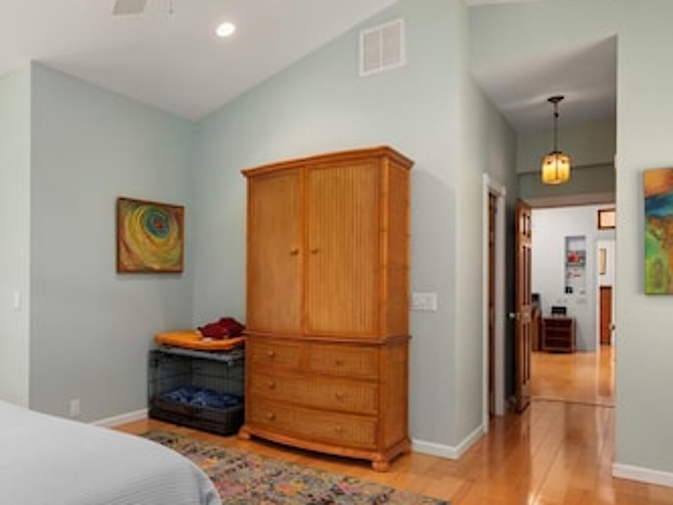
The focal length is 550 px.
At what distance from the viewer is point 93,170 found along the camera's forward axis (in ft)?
13.3

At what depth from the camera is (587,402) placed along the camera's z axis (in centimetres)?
611

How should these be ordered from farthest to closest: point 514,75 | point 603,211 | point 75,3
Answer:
point 603,211, point 514,75, point 75,3

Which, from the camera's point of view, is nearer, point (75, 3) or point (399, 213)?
point (75, 3)

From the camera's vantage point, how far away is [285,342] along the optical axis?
3.88 meters

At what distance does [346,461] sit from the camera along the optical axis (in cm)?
370

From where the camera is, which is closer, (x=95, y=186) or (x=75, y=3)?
(x=75, y=3)

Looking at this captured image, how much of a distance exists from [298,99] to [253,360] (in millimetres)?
2146

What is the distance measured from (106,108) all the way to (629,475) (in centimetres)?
441

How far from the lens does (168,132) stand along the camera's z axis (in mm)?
4819

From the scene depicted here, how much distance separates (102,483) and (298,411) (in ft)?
8.33

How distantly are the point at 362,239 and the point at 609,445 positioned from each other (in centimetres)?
249

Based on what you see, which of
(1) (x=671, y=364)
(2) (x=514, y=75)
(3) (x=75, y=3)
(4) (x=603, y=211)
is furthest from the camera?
(4) (x=603, y=211)

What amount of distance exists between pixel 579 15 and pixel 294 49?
1916 millimetres

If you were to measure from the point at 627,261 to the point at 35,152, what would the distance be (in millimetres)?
3958

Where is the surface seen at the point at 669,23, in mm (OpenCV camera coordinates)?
(1898, -1348, 3798)

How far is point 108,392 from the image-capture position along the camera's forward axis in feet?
13.4

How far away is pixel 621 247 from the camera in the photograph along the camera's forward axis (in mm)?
3880

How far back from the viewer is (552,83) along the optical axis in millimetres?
4732

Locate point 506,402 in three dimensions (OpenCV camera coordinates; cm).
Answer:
(153, 144, 560)

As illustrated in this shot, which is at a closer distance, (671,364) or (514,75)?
(671,364)

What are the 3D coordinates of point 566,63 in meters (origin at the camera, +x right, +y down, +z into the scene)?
(1.54, -1.32, 4.34)

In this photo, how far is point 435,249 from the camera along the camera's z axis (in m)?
4.10
